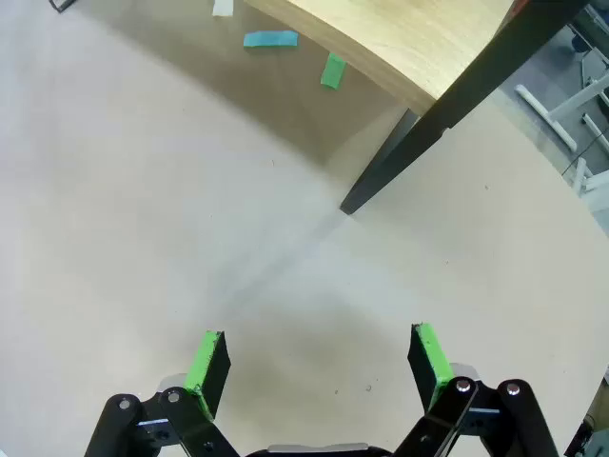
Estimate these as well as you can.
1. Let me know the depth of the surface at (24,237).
0.226 metres
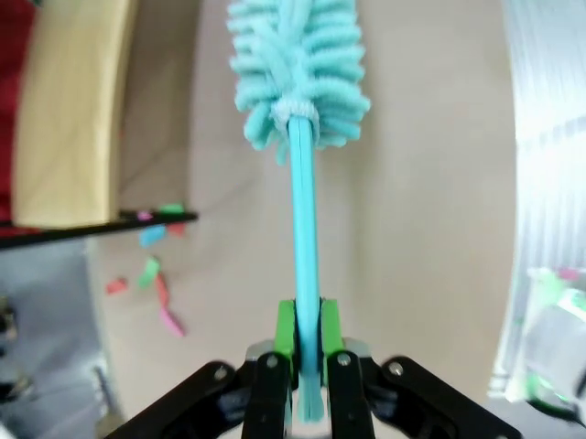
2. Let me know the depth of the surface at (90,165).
0.266 metres
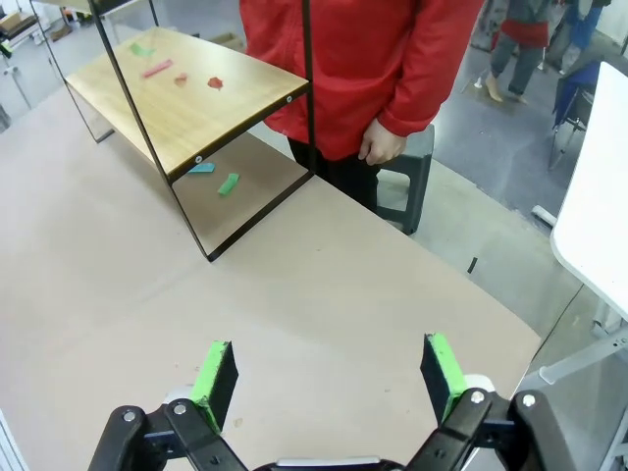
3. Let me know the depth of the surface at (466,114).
1.951 metres
